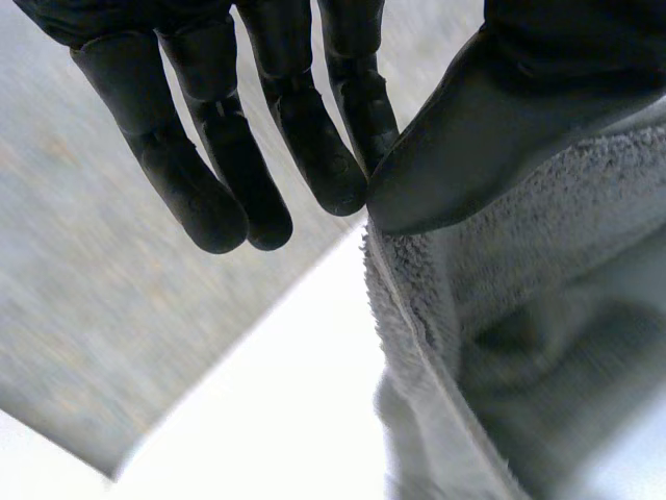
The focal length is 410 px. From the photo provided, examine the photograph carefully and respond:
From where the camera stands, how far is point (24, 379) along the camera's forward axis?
59.6 cm

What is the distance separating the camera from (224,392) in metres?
0.595

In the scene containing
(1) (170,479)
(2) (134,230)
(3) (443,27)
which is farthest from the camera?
(3) (443,27)

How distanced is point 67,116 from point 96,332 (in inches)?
12.54

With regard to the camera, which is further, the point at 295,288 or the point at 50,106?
the point at 295,288

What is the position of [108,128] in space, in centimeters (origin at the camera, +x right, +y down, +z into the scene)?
(-32.7, -18.2, 58.9)

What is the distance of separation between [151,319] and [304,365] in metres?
0.296

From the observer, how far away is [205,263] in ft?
2.175

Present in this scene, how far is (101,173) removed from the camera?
1.947 ft

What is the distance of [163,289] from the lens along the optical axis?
64.6 centimetres

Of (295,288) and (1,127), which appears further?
(295,288)

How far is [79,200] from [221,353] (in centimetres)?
32.1

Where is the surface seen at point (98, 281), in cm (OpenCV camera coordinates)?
(-35.5, 4.3, 61.1)

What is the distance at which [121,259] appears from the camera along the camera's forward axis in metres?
0.619

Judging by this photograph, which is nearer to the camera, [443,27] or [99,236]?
[99,236]

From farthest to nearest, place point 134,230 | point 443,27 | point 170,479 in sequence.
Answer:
point 443,27, point 134,230, point 170,479

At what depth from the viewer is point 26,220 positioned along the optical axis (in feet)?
1.867

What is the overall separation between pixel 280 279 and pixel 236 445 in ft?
0.995

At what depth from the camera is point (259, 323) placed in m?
0.706

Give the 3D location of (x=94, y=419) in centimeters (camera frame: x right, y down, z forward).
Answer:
(-37.6, 26.0, 63.5)

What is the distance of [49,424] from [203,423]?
10.17 inches

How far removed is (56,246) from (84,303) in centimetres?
9.3

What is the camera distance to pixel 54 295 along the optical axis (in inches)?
23.38
